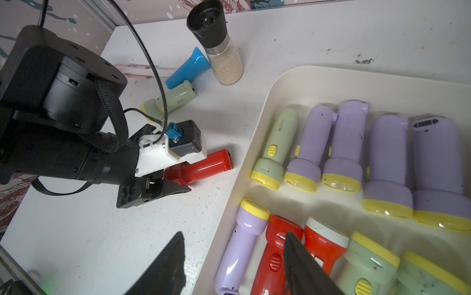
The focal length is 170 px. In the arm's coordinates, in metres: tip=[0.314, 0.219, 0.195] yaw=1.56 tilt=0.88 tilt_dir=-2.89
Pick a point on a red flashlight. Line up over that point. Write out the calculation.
Red flashlight: pixel (270, 280)
Going straight down, the gripper lands at: (266, 226)
Gap right in the picture ≈ 0.003 m
Gap up in the picture ≈ -0.055 m
Picture right, in the arm's axes = (cos(yaw), sin(yaw)) = (cos(1.56), sin(1.56)) = (0.011, 1.000)
Picture up, in the arm's axes = (-sin(yaw), cos(yaw)) = (-1.000, 0.011)
Move = gap right · picture right + gap up · picture up = 0.003 · (0.011, 1.000) + (-0.055) · (-1.000, 0.011) = (0.055, 0.002) m
Goal = tip + move = (0.314, 0.219) + (0.055, 0.002) = (0.369, 0.221) m
Distance to move = √(0.055² + 0.002²) = 0.055 m
Lined up already (within 0.02 m)? 0.055 ≥ 0.02, so no
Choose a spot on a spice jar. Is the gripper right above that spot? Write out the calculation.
Spice jar: pixel (206, 19)
Going straight down, the gripper lands at: (266, 226)
Gap right in the picture ≈ -0.066 m
Gap up in the picture ≈ 0.286 m
Picture right, in the arm's axes = (cos(yaw), sin(yaw)) = (cos(1.56), sin(1.56)) = (0.011, 1.000)
Picture up, in the arm's axes = (-sin(yaw), cos(yaw)) = (-1.000, 0.011)
Move = gap right · picture right + gap up · picture up = -0.066 · (0.011, 1.000) + 0.286 · (-1.000, 0.011) = (-0.287, -0.063) m
Goal = tip + move = (0.314, 0.219) + (-0.287, -0.063) = (0.027, 0.156) m
Distance to move = √((-0.287)² + (-0.063)²) = 0.294 m
Lined up (within 0.02 m)? 0.294 ≥ 0.02, so no
